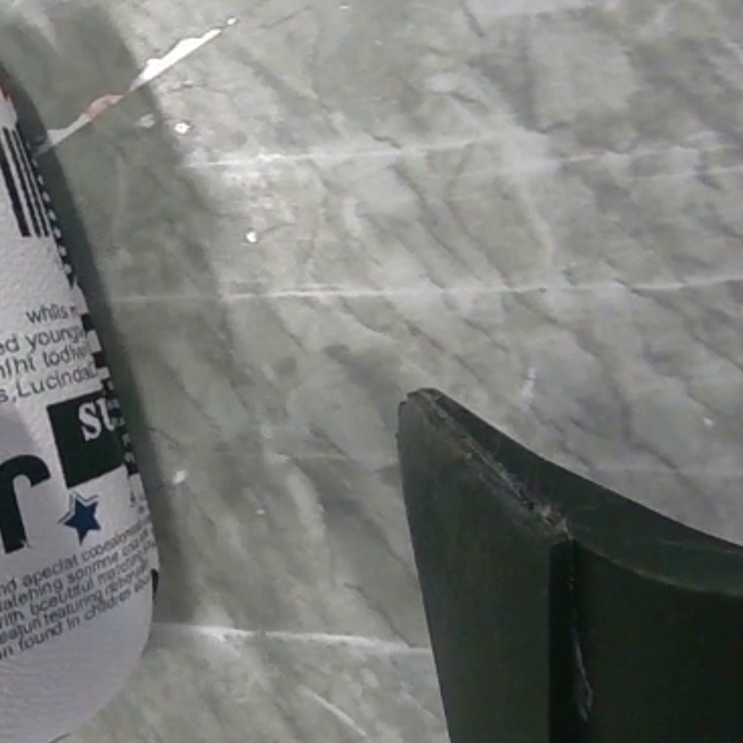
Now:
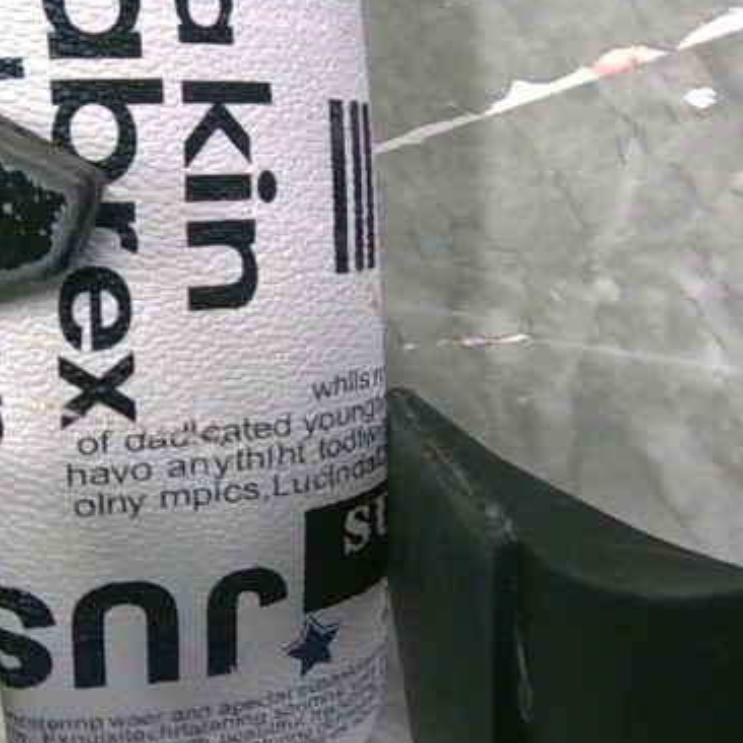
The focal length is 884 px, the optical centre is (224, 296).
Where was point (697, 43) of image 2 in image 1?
[138, 86]
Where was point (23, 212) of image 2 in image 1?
moved
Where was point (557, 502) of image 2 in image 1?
on the gripper
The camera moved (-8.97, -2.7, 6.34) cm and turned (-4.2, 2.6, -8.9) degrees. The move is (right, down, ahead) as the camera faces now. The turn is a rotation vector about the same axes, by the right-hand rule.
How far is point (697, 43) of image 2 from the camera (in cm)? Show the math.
Match in image 1: (138, 86)
Lens distortion: small
Without the rotation = (138, 86) rotated by (4.2, -2.6, 8.9) degrees = (135, 1)
Parallax in x = 135 - 697 = -562 px
Pixels from centre = 135 - 224 = -89 px
Depth = (focal length * move right - pixels from centre * move ahead) / parallax = (884 * (-8.97) - (-89) * 6.34) / (-562) = (-7929.48 - (-564.26)) / (-562) = -7365.22 / (-562) = 13.1 cm
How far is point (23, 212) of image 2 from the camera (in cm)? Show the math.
Match in image 1: it moved, so can't triangulate
Depth: about 9.8 cm
